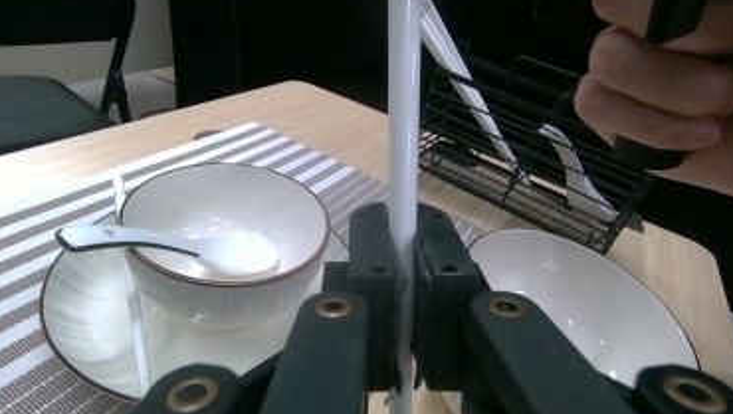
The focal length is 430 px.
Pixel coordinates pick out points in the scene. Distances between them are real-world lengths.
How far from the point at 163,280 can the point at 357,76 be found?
1169 mm

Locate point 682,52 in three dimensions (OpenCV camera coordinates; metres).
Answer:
(0.107, -0.052, 0.147)

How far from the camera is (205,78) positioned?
146.4 centimetres

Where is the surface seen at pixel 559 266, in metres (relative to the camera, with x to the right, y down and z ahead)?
(0.115, 0.035, 0.257)

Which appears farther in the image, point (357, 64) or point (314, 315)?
point (357, 64)

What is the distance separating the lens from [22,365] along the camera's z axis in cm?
21.9

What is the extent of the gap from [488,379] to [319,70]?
1.379 m

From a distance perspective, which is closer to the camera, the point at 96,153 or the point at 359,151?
the point at 96,153

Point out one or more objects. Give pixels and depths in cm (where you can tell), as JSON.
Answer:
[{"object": "stick", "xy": [405, 123]}, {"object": "spoon", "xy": [222, 238], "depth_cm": 27.0}]

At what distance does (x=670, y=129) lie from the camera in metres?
0.161

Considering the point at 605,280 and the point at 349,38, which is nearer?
the point at 605,280

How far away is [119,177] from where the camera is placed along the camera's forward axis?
0.303m

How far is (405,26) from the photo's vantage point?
86mm

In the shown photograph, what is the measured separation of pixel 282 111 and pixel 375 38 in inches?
28.91

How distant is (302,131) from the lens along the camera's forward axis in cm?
53.1

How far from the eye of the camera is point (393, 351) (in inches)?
3.32

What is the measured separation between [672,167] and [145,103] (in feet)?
6.443

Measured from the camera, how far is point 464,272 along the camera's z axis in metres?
0.078
